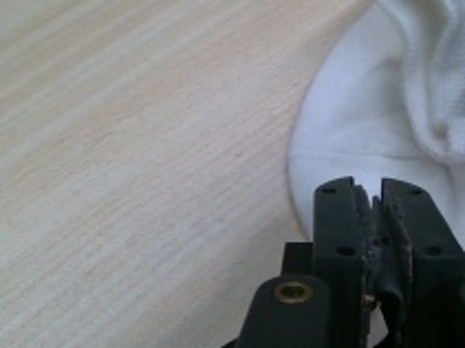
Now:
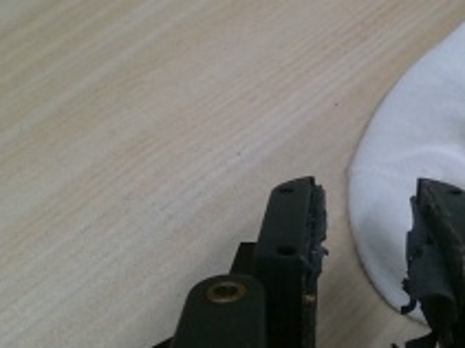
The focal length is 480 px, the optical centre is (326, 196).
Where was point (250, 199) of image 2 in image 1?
[232, 275]
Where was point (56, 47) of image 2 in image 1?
[16, 89]
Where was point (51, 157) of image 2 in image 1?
[3, 222]
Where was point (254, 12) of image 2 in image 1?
[243, 52]
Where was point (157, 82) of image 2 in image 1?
[131, 133]
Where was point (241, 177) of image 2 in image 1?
[223, 248]
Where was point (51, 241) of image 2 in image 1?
out of view
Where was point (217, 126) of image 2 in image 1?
[197, 187]
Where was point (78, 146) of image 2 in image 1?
[35, 209]
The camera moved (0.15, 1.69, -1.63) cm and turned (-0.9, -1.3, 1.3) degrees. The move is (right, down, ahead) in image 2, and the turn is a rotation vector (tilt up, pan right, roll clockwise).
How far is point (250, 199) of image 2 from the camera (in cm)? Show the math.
In image 1: (232, 275)
Lens distortion: small
Without the rotation = (232, 275) rotated by (0.9, 1.3, -1.3) degrees = (245, 269)
Shift in y = 269 - 199 = 70 px
Pixels from centre = 269 - 196 = 73 px
Depth = (focal length * move down - pixels from centre * move ahead) / shift = (480 * 1.69 - 73 * (-1.63)) / 70 = (811.2 - (-118.99)) / 70 = 930.19 / 70 = 13.3 cm
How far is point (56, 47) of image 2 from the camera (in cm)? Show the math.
In image 1: (16, 89)
Lens distortion: small
Without the rotation = (16, 89) rotated by (0.9, 1.3, -1.3) degrees = (28, 90)
Shift in y = 90 - 47 = 43 px
Pixels from centre = 90 - 196 = -106 px
Depth = (focal length * move down - pixels from centre * move ahead) / shift = (480 * 1.69 - (-106) * (-1.63)) / 43 = (811.2 - 172.78) / 43 = 638.42 / 43 = 14.8 cm
